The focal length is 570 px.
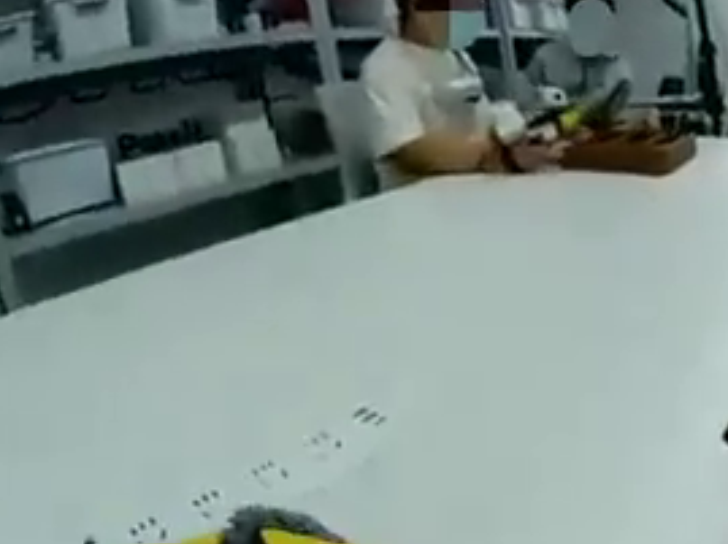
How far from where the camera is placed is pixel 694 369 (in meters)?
0.379

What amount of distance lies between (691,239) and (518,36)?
3275 mm

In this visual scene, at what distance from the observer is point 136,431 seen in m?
0.392

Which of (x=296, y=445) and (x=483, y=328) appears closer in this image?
(x=296, y=445)

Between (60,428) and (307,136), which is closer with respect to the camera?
(60,428)

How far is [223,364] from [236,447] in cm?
13.9

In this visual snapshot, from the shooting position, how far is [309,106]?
9.872 ft

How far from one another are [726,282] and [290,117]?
2.650 metres

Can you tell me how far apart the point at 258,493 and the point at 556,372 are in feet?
0.765

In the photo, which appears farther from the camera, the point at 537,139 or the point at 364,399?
the point at 537,139

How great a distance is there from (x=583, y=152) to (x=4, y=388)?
1.150 metres

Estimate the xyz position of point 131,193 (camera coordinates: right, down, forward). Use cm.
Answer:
(-88.2, -30.7, 205.7)

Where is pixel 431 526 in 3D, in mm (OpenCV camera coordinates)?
(40, 130, 278)

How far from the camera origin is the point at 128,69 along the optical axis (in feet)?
7.756

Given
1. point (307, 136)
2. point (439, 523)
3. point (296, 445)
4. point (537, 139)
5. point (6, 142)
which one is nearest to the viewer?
point (439, 523)

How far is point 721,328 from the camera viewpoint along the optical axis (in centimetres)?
42.8

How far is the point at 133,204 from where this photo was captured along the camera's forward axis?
1.988 metres

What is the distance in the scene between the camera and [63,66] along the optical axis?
5.264 ft

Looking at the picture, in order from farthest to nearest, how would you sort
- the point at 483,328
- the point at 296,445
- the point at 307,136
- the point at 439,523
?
the point at 307,136 > the point at 483,328 > the point at 296,445 > the point at 439,523

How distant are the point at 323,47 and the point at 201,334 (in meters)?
2.031

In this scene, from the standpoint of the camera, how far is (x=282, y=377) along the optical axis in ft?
1.508

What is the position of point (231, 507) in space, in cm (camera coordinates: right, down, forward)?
(-7.2, 13.6, 30.4)

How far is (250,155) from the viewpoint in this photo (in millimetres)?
2474
